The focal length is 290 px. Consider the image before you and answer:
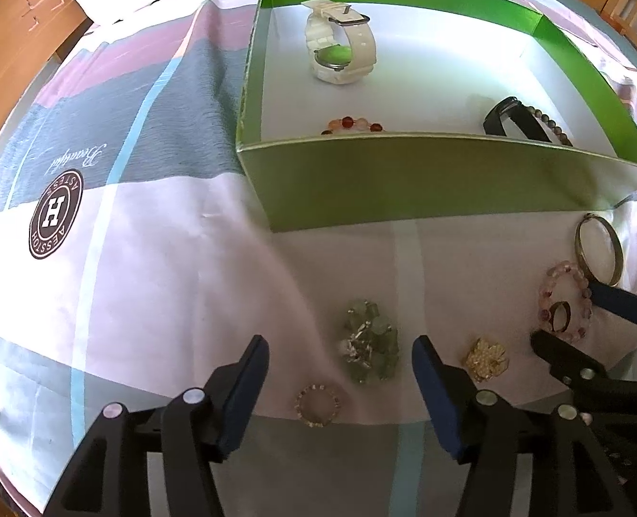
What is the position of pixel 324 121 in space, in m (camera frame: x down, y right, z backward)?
(-0.089, 0.003, -0.177)

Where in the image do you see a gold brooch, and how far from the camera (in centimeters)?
[484, 358], 12.3 centimeters

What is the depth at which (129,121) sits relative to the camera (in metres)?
0.19

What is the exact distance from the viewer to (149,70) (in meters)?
0.21

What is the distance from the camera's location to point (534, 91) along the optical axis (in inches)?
7.67

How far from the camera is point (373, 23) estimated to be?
0.20m

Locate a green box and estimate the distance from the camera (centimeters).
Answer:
[434, 186], 12.1 centimeters

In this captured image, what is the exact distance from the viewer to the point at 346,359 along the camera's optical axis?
0.14m

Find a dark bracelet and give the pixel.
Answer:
[520, 124]

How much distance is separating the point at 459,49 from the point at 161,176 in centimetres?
28.8

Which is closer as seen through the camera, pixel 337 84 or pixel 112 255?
pixel 112 255

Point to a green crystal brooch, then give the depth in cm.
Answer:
(369, 341), 13.7 cm

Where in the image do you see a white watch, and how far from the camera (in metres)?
(339, 43), 0.186 metres

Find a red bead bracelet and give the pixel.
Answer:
[353,124]

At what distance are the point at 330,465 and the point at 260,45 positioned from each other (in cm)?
22.0

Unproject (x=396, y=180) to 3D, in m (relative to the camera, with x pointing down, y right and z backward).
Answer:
(-0.032, 0.032, -0.115)

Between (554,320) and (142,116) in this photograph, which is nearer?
(554,320)

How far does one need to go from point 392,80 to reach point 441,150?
0.14m

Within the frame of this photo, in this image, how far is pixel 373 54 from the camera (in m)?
0.16

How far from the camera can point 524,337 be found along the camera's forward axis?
0.434 feet

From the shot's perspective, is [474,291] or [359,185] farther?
[474,291]

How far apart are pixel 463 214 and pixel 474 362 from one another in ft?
0.28

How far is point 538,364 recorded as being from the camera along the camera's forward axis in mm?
127
